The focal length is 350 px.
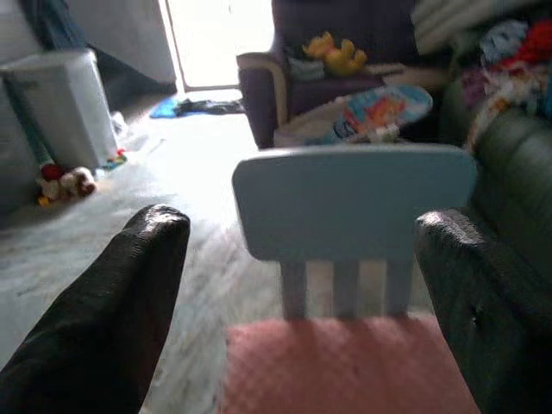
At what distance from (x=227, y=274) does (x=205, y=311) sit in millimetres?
155

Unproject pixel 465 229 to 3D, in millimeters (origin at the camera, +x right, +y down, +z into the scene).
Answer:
(45, 6, 86)

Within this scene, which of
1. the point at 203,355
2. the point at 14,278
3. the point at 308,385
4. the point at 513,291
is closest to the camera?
the point at 513,291

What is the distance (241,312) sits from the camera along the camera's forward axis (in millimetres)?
1053

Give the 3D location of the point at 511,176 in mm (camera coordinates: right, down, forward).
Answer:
(658, -85, 1001)

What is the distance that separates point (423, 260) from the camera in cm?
11.0

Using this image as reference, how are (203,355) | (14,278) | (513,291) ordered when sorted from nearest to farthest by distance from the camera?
(513,291) < (203,355) < (14,278)

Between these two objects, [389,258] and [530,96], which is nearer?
[389,258]

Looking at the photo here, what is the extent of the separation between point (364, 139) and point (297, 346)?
95.3 cm

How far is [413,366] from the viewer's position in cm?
52.7

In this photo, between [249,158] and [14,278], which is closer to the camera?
[249,158]

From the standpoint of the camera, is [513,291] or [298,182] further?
[298,182]

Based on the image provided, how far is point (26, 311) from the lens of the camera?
3.595 ft

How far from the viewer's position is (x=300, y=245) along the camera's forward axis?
55.9cm

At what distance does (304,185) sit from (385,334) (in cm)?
27.9

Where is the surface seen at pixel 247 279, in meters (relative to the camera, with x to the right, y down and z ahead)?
(-0.103, 0.240, 1.156)

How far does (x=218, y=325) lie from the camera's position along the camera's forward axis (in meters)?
1.020

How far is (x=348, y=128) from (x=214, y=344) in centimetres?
103.5

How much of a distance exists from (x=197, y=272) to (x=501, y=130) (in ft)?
3.498

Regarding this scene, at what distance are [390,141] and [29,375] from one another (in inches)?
52.74

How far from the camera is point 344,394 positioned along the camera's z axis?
1.627 feet

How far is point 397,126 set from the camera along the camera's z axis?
1.313m

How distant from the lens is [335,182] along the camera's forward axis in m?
0.513
